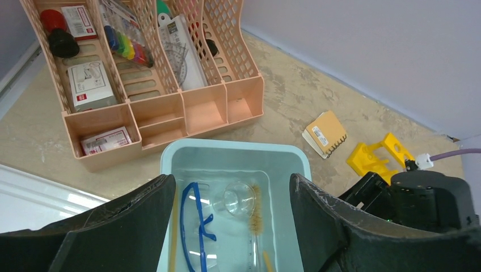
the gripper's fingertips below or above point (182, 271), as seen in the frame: above
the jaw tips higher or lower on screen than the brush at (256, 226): higher
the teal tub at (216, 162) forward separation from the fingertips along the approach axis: 0.150 m
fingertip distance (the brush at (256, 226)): 0.297 m
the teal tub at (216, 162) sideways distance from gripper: left: 0.036 m
